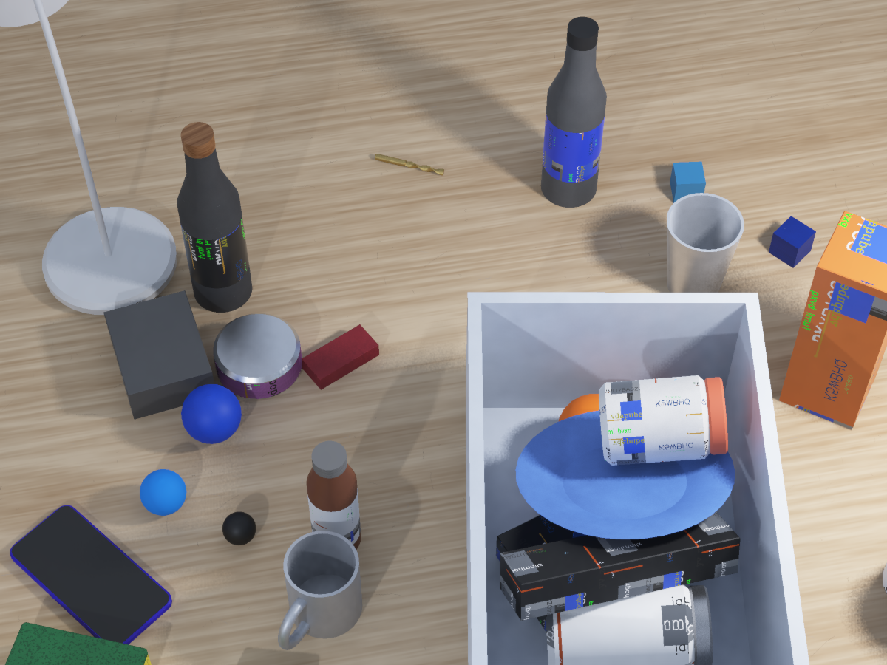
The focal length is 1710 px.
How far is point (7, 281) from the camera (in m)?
1.76
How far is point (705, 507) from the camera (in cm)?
143.5
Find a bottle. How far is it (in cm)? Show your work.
Position in the image: (333, 493)
Edge pixels: (308, 497), (357, 494)
Apparent span = sqrt((357 - 308)^2 + (497 - 494)^2) = 49 px
Physical span ≈ 4.2 cm
Distance = focal length * physical span / apparent span = 1710 * 4.2 / 49 = 146.6 cm
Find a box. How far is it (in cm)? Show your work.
Position in the image: (158, 352)
Edge pixels: (145, 300), (176, 407)
Apparent span = sqrt((176 - 145)^2 + (407 - 300)^2) = 111 px
Physical span ≈ 11.3 cm
Distance = focal length * physical span / apparent span = 1710 * 11.3 / 111 = 174.1 cm
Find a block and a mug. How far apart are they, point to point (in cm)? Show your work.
Block: at (340, 357), depth ≈ 167.7 cm
Mug: at (321, 574), depth ≈ 154.9 cm
Offset in the image plane ≈ 19.5 cm
Depth offset = 167.7 - 154.9 = 12.8 cm
Total distance = sqrt(offset in the image plane^2 + depth offset^2) = sqrt(19.5^2 + 12.8^2) = 23.3 cm
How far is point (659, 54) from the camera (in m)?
1.95
